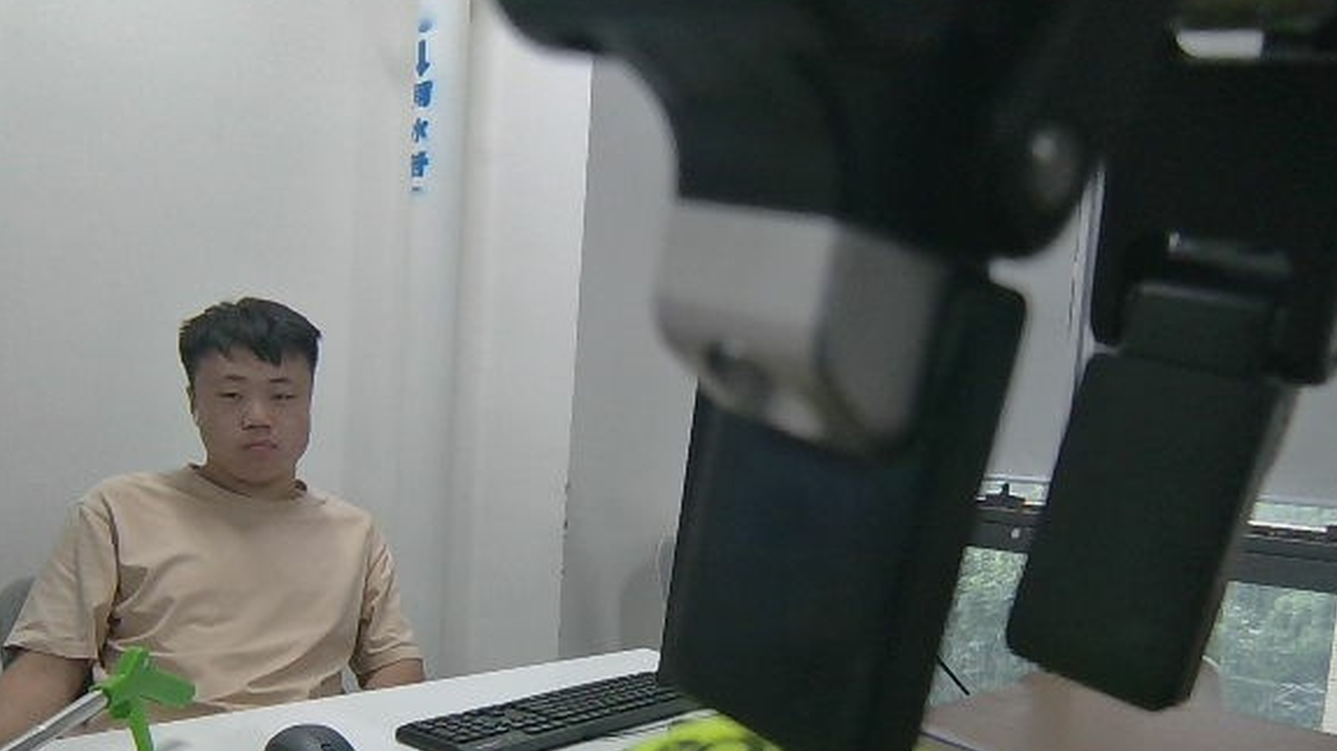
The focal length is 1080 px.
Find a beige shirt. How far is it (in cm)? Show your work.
Location: (256, 596)
Edges: (65, 530), (404, 659)
Size in the image = √((404 - 65)² + (659 - 530)²) = 363 px
True size ≈ 52.2 cm
Distance from the camera = focal length × true size / size in the image = 1080 × 52.2 / 363 = 155.3 cm
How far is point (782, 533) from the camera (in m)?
0.080
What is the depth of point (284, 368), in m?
1.612
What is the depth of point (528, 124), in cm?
239.9
